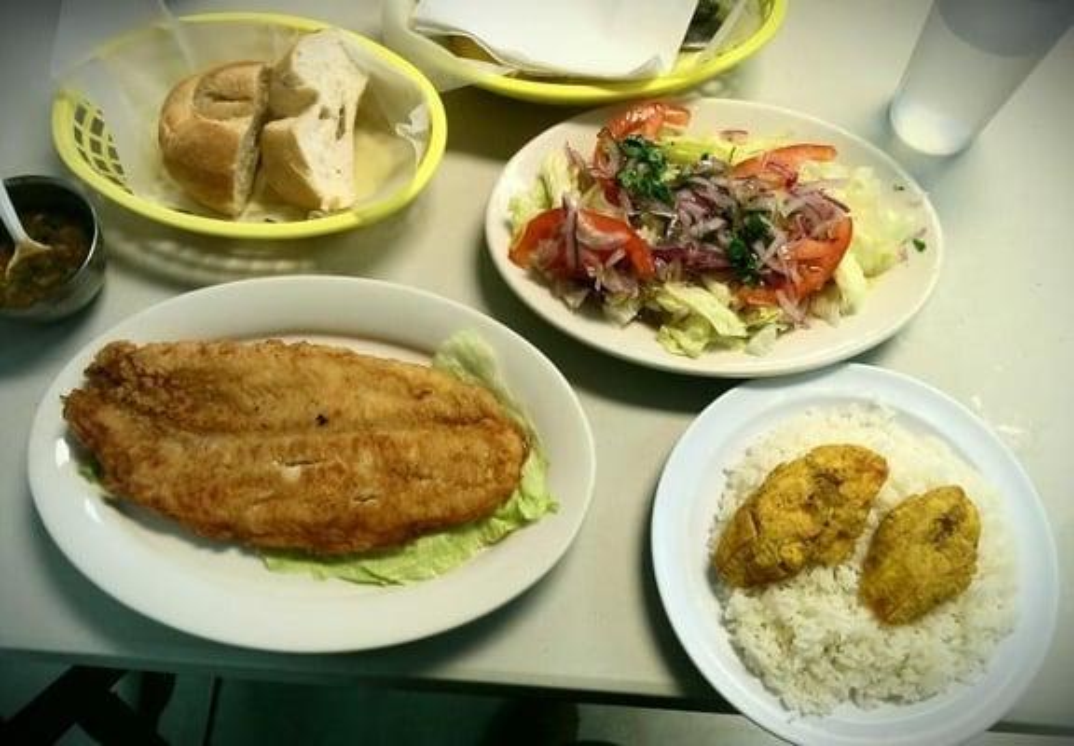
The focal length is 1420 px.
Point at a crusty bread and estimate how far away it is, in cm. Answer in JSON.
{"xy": [314, 124], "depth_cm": 83.4}
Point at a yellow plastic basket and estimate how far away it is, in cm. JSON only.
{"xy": [112, 185], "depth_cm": 81.3}
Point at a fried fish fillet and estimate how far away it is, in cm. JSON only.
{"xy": [295, 441], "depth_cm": 73.0}
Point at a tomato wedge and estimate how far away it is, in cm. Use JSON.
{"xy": [592, 226], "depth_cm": 79.5}
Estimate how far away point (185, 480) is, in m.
0.718
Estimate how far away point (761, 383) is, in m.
0.782
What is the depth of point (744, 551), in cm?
70.8
